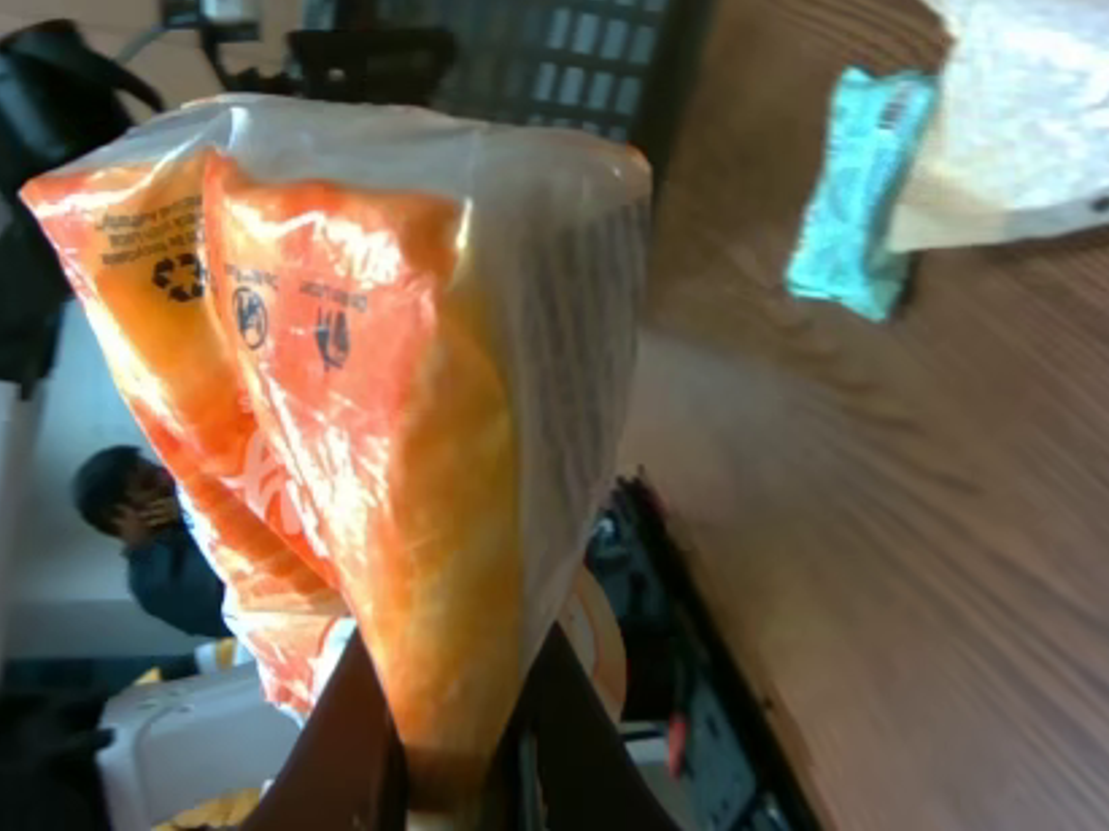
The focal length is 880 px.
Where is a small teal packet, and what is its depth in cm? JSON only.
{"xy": [848, 273], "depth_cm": 42.2}
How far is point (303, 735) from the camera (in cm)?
6.7
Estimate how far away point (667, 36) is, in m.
0.62
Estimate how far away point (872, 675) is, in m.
0.42
